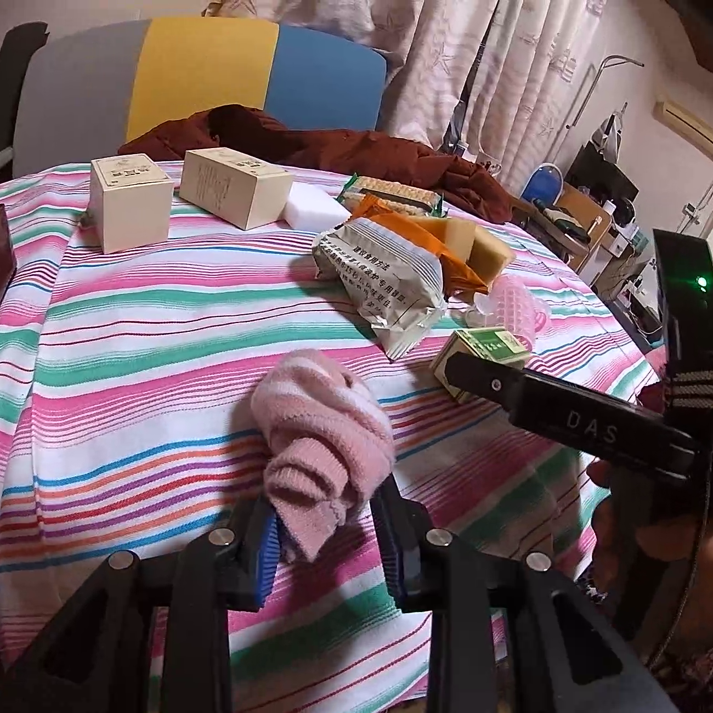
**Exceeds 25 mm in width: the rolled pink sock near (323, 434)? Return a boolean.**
True

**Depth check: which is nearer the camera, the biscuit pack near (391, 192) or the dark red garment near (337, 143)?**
The biscuit pack.

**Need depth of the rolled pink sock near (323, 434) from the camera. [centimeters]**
9.8 cm.

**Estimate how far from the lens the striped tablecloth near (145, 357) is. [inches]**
5.6 in.

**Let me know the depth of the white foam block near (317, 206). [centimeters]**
27.9 cm.

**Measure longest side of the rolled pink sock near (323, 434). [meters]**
0.061 m.

